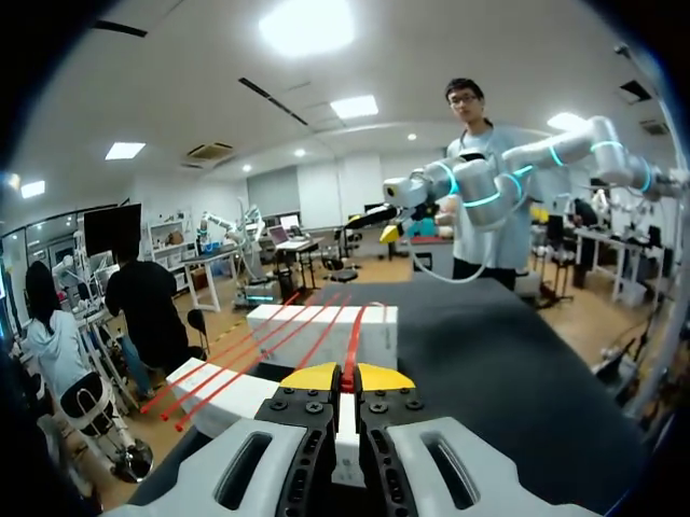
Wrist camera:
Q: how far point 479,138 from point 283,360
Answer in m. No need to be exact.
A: 1.0
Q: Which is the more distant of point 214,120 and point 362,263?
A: point 362,263
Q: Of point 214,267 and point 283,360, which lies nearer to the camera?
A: point 283,360
